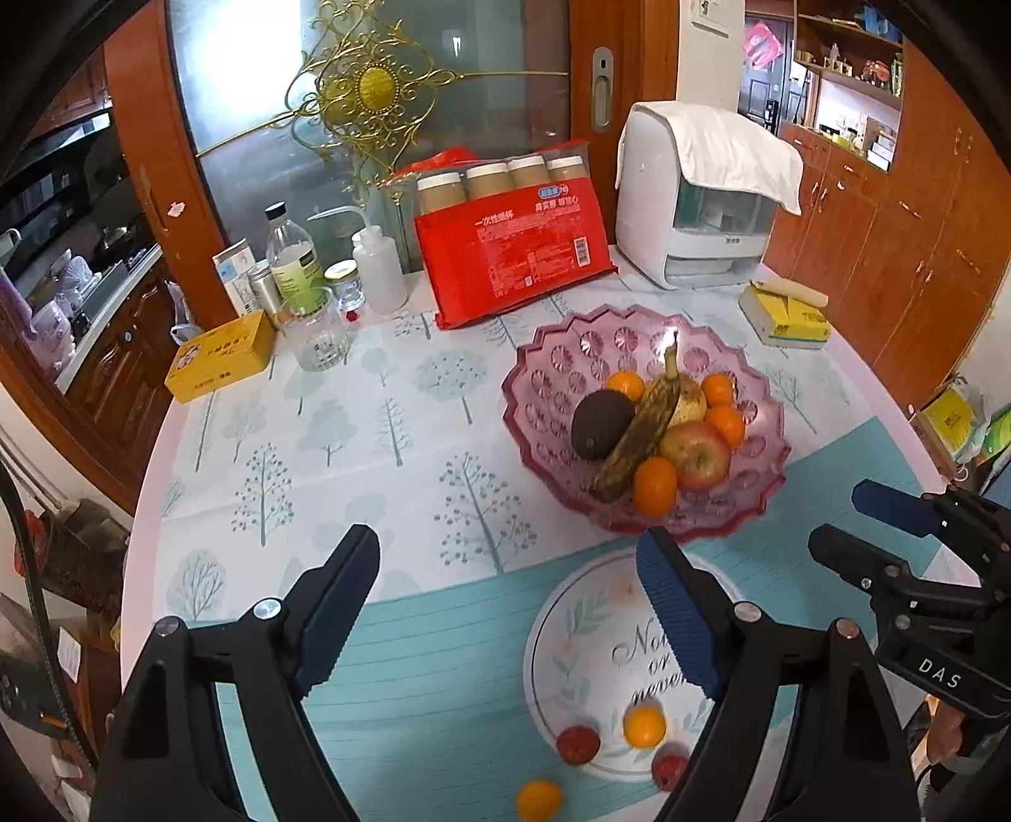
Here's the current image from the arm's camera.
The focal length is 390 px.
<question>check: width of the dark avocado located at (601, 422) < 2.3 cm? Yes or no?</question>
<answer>no</answer>
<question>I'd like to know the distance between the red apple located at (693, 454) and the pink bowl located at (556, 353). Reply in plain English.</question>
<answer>I get 17.7 cm.</answer>
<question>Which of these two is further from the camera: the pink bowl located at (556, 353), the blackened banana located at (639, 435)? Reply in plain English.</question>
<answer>The pink bowl sits farther back.</answer>
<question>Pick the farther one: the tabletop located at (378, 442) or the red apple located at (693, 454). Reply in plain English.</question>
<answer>It would be the tabletop.</answer>
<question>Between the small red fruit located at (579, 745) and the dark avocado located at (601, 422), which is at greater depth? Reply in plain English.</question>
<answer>The dark avocado, it's more distant.</answer>
